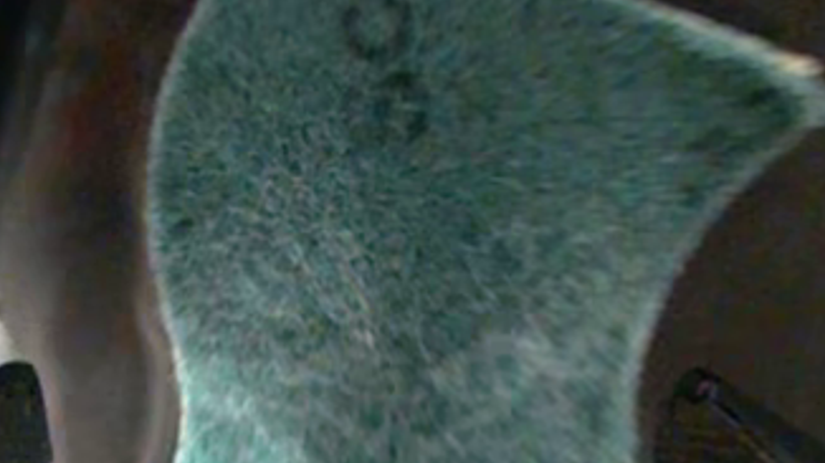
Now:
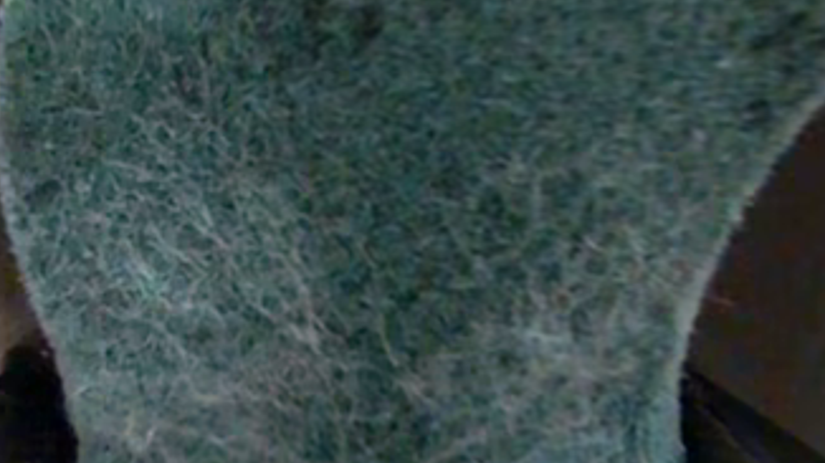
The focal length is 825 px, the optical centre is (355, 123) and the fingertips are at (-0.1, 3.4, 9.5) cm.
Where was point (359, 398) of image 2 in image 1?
[400, 384]
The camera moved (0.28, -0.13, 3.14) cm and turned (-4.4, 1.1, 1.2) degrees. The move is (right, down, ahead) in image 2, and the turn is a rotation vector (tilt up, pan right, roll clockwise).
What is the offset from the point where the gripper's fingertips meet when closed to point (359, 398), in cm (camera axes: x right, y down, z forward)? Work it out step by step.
In image 1: (400, 384)
Lens distortion: small
Without the rotation = (400, 384) rotated by (4.4, -1.1, -1.2) degrees = (388, 315)
Parallax in y = 315 - 398 = -83 px
Pixels from centre = 315 - 123 = 192 px
Depth = (focal length * move down - pixels from centre * move ahead) / parallax = (825 * (-0.13) - 192 * 3.14) / (-83) = (-107.25 - 602.88) / (-83) = -710.13 / (-83) = 8.6 cm
Right of the camera = (x - centre x) * depth / focal length = (359 - 355) * 8.6 / 825 = 0.0 cm
Down from the camera = (y - centre y) * depth / focal length = (398 - 123) * 8.6 / 825 = 2.9 cm
Offset = (right, down, depth) - fingertips = (0.0, 2.9, 8.6) - (-0.1, 3.4, 9.5) = (0.1, -0.5, -0.9) cm
Between the fingers? yes
